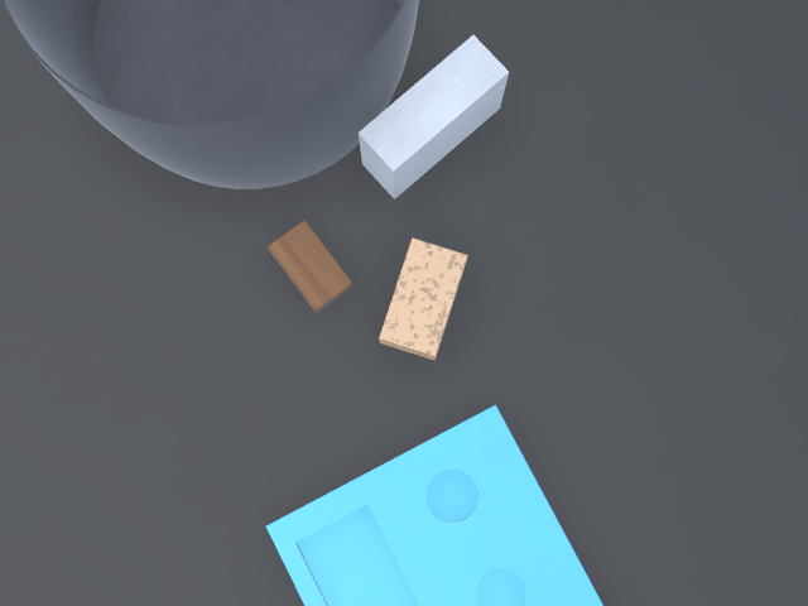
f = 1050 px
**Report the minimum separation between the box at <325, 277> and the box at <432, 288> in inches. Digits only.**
1

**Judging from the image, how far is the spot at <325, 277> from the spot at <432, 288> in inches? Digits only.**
3

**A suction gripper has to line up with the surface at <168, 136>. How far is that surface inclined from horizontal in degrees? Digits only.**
89

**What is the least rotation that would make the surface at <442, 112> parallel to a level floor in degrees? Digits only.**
0

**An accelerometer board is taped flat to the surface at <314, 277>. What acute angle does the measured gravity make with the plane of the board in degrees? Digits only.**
90

